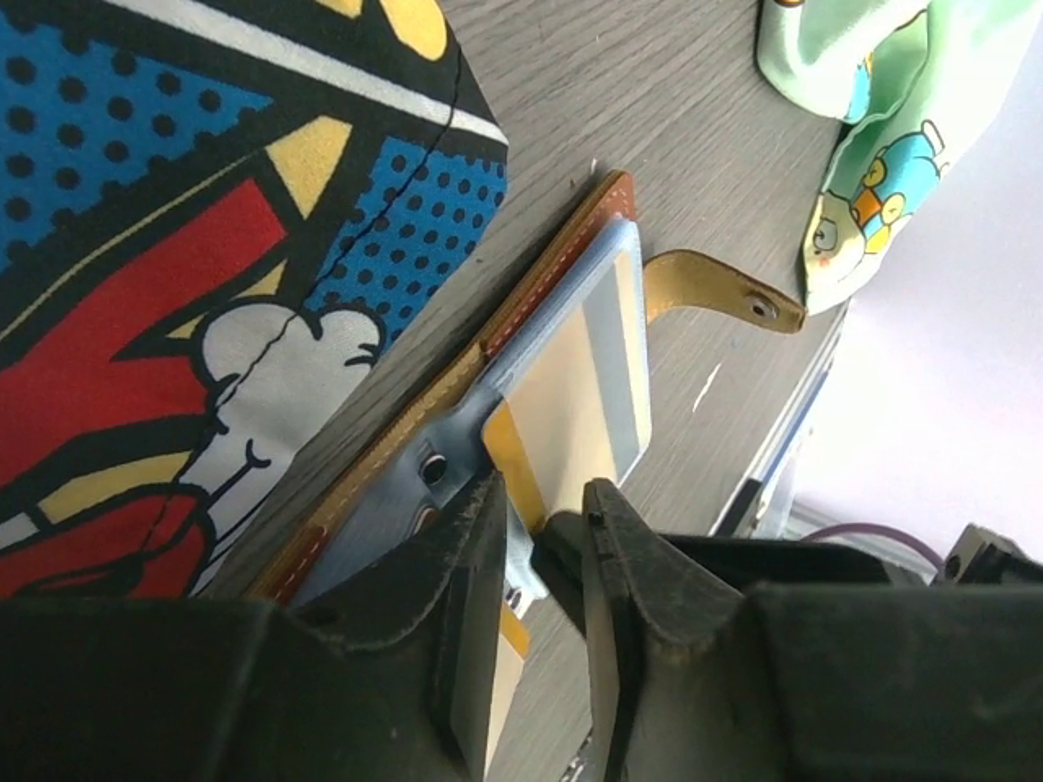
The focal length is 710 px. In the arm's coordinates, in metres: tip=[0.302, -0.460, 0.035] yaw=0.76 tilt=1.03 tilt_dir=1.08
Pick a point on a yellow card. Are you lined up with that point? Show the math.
Yellow card: pixel (584, 385)
Where the gripper would land if it went straight down: (520, 472)
Offset right in the picture: about 0.026 m
Offset up in the picture: about 0.008 m
Picture right, in the arm's axes = (cos(yaw), sin(yaw)) = (cos(0.76), sin(0.76)) = (0.725, 0.689)
Picture up, in the arm's axes = (-sin(yaw), cos(yaw)) = (-0.689, 0.725)
Move = offset right * picture right + offset up * picture up = 0.026 * (0.725, 0.689) + 0.008 * (-0.689, 0.725) = (0.013, 0.024) m
Target = tip + move = (0.302, -0.460) + (0.013, 0.024) = (0.315, -0.436) m
Distance to move = sqrt(0.013^2 + 0.024^2) = 0.027 m
Lined up (within 0.02 m)? 0.027 >= 0.02, so no
